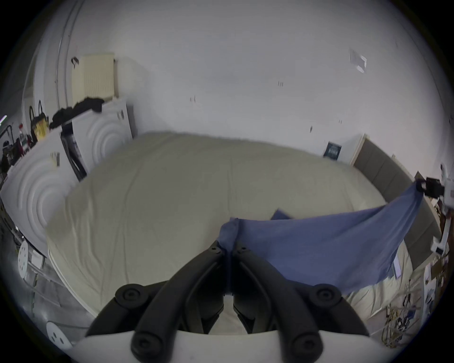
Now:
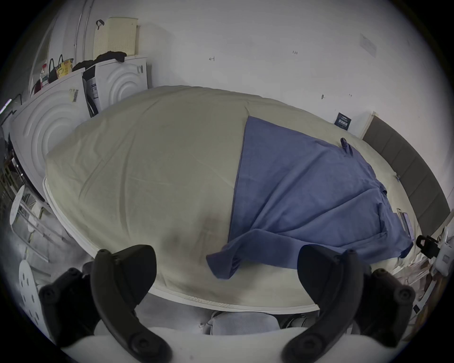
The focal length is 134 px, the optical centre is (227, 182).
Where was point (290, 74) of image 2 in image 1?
[277, 111]
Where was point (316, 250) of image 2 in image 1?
on the gripper
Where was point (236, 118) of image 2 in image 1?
[219, 204]
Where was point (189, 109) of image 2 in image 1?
[171, 190]
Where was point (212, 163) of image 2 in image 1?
hidden
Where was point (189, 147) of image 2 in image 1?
[178, 263]
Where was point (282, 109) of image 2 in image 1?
[269, 161]
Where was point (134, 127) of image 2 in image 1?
[122, 223]
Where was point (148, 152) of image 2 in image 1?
[144, 268]
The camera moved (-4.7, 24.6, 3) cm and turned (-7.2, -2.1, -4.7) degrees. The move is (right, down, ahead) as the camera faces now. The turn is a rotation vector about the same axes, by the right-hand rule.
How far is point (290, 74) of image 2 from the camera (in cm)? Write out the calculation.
Match in image 1: (277, 111)
Lens distortion: too large to triangulate
Depth by eye ≈ 76.6 cm
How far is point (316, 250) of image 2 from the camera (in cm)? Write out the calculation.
Match in image 1: it moves with the camera, so can't triangulate
Depth by eye ≈ 6.6 cm
